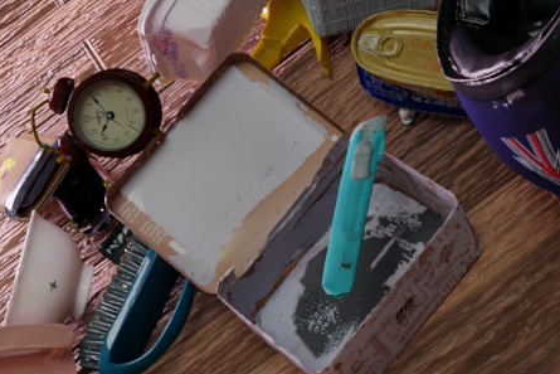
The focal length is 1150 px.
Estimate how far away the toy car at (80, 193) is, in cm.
106.0
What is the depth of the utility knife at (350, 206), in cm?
86.5
